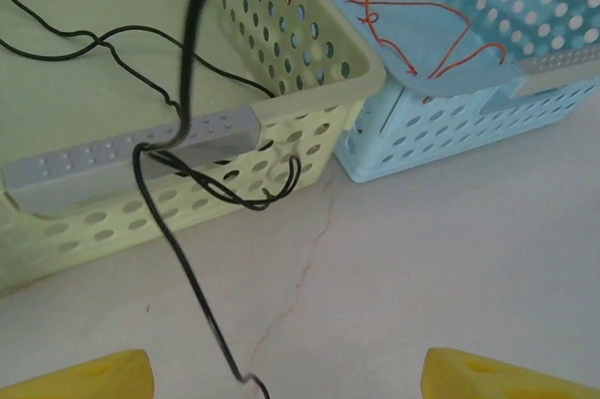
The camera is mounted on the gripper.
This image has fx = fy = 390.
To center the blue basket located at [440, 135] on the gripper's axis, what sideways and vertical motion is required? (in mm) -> right 85; up 22
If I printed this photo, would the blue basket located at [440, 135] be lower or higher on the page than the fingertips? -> Higher.
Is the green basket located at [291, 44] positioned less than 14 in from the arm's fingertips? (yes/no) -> Yes.
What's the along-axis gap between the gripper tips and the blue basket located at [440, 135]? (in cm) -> 14.7
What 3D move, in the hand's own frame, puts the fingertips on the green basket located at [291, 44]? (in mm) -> right 3; up 67; forward 165
